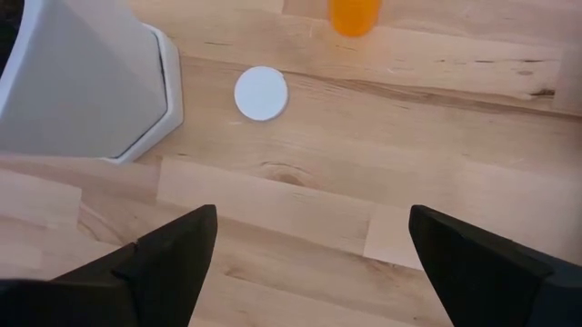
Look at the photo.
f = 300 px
Would the round white cap go between two walls 10 centimetres apart?
yes
Looking at this photo, what's the depth of the round white cap in centimetres? Just the number.
24.9
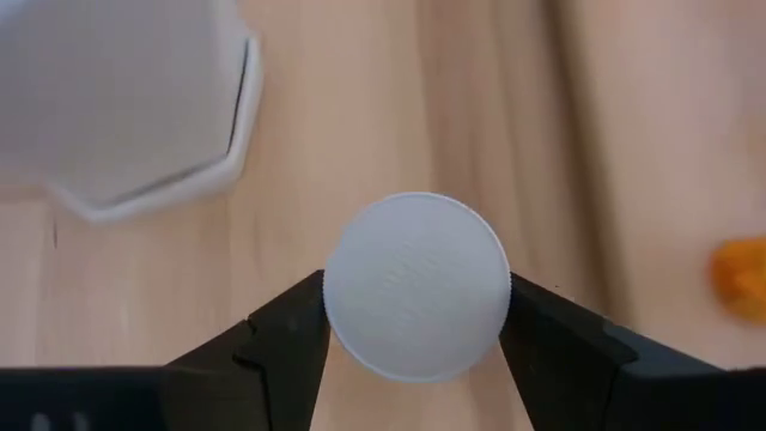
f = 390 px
Would the white cap at (419, 273) go between two walls 3 centimetres apart?
no
Looking at this photo, what's the depth of the white cap at (419, 273) in centimetres? Just the number.
9.6
